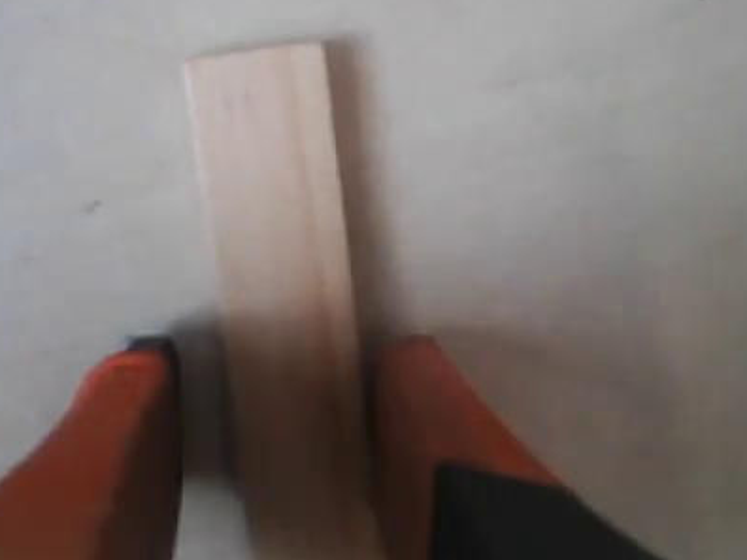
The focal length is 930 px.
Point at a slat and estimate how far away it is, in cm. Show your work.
Location: (261, 100)
Endpoints: (226, 361), (357, 345)
Apparent size = sqrt((357 - 226)**2 + (361 - 345)**2) = 132 px
Actual size ~ 1.6 cm
Depth = focal length * actual size / apparent size = 930 * 1.6 / 132 = 11.3 cm
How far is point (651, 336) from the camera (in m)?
0.124
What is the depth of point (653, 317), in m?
0.123
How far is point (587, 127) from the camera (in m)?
0.120
